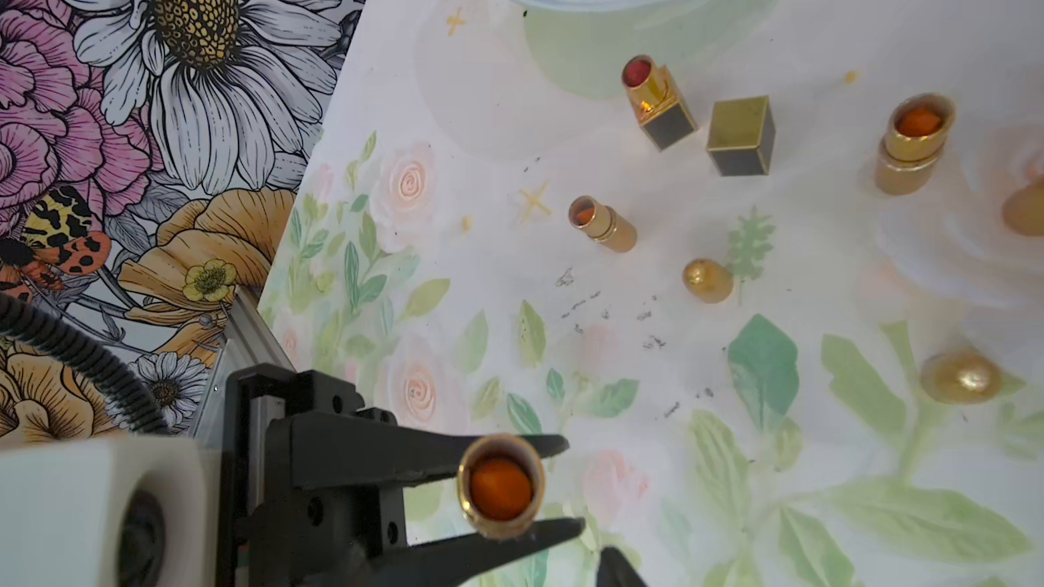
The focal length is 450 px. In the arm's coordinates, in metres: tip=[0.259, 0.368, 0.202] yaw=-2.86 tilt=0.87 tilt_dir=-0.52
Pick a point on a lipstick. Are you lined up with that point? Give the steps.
Lipstick: at (501, 487)
Going straight down, the gripper lands at: (707, 449)
Offset right in the image ≈ -0.002 m
Offset up in the image ≈ 0.013 m (measured parallel to the ground, though from here the point appears below the landing spot)
Image right, in the arm's axes = (cos(yaw), sin(yaw)) = (cos(-2.86), sin(-2.86)) = (-0.961, -0.278)
Image up, in the arm's axes = (-sin(yaw), cos(yaw)) = (0.278, -0.961)
Move = offset right × image right + offset up × image up = -0.002 × (-0.961, -0.278) + 0.013 × (0.278, -0.961) = (0.006, -0.012) m
New position = tip + move = (0.259, 0.368) + (0.006, -0.012) = (0.265, 0.356) m
Length of the move = √(0.006² + (-0.012)²) = 0.013 m
Lined up (within 0.02 m)? 0.013 < 0.02, so yes
